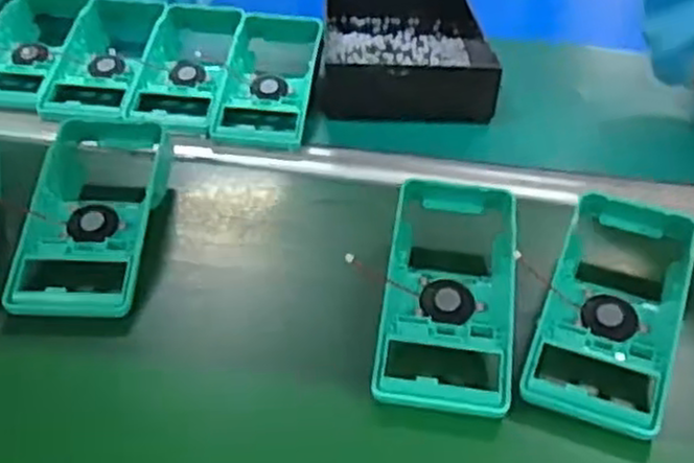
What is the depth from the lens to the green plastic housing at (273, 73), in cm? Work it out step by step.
Opposite edges: (280, 16), (255, 146)
Actual size across the line of sight ≈ 12.3 cm
Size in the image = √((280 - 255)² + (146 - 16)²) = 132 px
Focal length ≈ 790 px
Depth = focal length × actual size / size in the image = 790 × 12.3 / 132 = 73.6 cm
